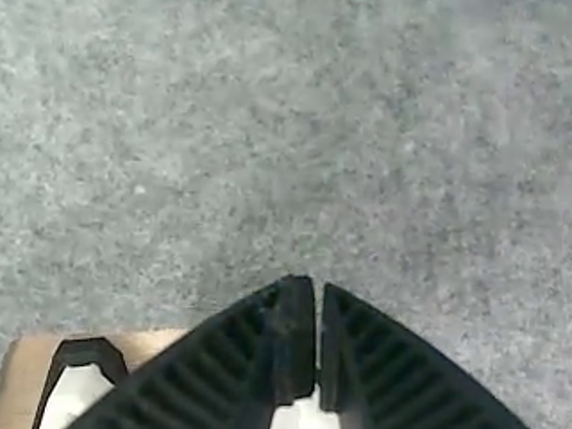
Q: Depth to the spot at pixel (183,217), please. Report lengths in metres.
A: About 0.217 meters.
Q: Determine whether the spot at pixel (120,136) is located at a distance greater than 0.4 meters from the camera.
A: No.
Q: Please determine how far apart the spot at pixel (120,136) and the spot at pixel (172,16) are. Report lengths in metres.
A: About 0.035 meters.
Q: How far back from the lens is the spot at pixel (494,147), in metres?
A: About 0.200 meters.
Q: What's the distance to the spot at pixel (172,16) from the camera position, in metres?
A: About 0.194 meters.
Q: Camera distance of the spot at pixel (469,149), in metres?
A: About 0.201 meters.
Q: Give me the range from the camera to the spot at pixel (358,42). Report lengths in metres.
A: About 0.191 meters.
